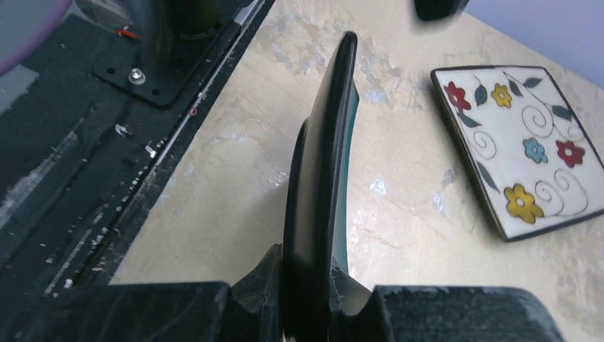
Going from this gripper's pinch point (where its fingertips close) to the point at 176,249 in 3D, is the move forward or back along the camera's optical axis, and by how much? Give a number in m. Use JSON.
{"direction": "forward", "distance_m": 0.094}

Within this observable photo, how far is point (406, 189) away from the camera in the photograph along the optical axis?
0.319 m

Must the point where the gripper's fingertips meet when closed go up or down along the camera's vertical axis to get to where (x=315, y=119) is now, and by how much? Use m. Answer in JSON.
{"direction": "up", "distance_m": 0.054}

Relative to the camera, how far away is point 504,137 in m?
0.373

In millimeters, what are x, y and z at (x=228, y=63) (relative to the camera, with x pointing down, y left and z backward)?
(-113, 80, -312)

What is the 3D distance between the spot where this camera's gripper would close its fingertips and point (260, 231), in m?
0.123

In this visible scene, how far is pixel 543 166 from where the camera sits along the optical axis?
1.227ft

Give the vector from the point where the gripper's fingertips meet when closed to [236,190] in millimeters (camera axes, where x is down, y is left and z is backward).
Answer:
(-22, 59, -123)

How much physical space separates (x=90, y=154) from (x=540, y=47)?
2.066 feet

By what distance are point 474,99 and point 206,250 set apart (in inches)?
13.91

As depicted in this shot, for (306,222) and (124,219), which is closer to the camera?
(306,222)

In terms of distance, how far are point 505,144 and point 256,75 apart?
0.992ft

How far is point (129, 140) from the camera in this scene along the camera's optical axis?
25.5 centimetres

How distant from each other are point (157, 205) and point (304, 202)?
193 millimetres

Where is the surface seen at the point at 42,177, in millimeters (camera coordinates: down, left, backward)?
(2, 196, -225)

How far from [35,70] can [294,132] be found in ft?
0.723

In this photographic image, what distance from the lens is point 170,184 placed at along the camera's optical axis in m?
0.255

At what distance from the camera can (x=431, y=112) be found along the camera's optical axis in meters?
0.368

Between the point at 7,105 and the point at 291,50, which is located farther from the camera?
the point at 291,50

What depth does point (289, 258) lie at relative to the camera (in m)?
0.106

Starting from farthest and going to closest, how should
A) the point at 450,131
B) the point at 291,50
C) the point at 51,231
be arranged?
the point at 450,131
the point at 291,50
the point at 51,231

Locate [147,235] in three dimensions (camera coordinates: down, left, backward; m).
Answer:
(0.047, 0.124, -0.237)

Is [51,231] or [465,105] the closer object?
[51,231]

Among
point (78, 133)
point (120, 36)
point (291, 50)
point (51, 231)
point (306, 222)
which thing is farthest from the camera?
point (291, 50)

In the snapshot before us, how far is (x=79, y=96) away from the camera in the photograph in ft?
0.828

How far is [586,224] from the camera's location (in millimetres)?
377

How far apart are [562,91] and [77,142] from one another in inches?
24.37
